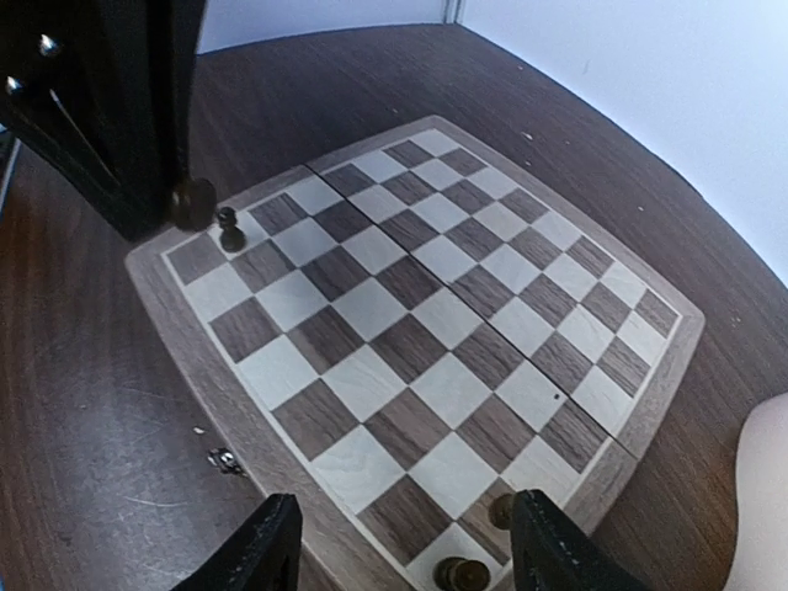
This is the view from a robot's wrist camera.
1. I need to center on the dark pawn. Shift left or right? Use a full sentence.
Relative to my fingers, the dark pawn is on my left.
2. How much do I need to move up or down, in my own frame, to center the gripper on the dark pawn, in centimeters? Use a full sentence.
Viewed through the wrist-mounted camera, the dark pawn is displaced vertically from the gripper's boresight by 2.2 centimetres up.
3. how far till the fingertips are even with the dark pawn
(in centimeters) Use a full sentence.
The approach depth from the fingertips to the dark pawn is about 16.1 centimetres.
